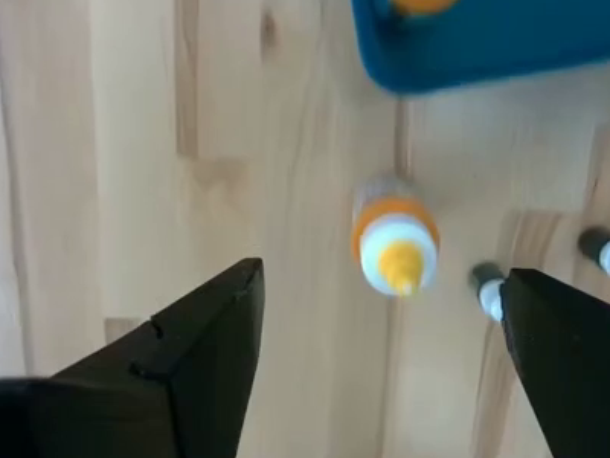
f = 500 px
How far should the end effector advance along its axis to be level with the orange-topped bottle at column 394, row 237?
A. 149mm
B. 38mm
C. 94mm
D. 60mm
D.
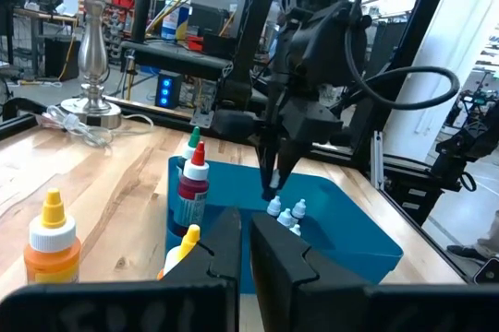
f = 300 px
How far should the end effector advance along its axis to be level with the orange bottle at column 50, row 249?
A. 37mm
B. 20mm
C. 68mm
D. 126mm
C.
